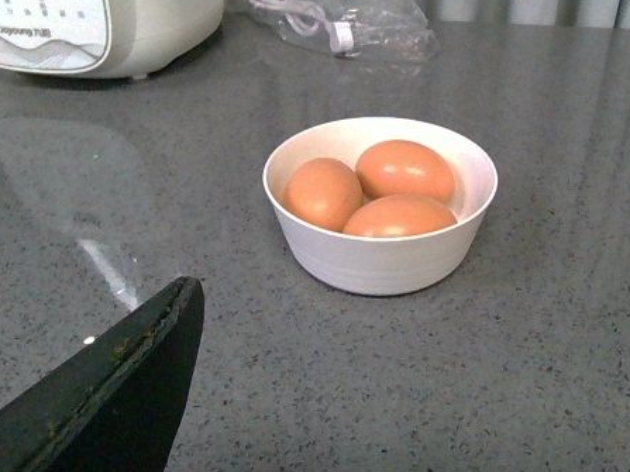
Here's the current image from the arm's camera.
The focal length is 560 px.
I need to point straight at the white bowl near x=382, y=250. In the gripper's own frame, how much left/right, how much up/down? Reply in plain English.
To line the gripper up with the white bowl near x=382, y=250 in its own frame, it should move 0.6 centimeters to the left and 8.0 centimeters down.
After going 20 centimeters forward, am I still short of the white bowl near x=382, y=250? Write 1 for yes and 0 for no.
0
